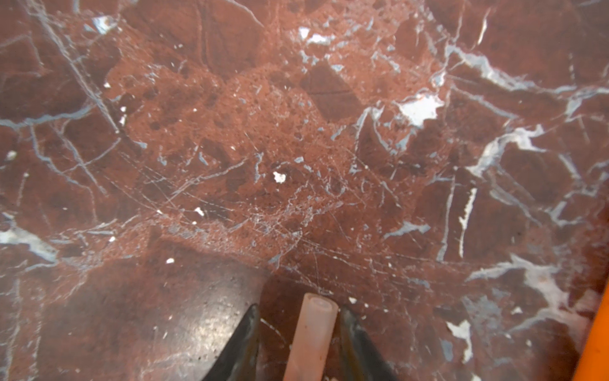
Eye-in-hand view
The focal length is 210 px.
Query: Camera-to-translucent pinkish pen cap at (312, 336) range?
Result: 9.2 centimetres, roughly.
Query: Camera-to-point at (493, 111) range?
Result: 10.8 centimetres, roughly.
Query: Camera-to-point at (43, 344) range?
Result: 10.1 centimetres, roughly.
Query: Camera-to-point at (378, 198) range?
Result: 10.5 centimetres, roughly.
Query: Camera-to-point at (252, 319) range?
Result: 8.2 centimetres, roughly.
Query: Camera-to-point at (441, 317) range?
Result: 9.9 centimetres, roughly.
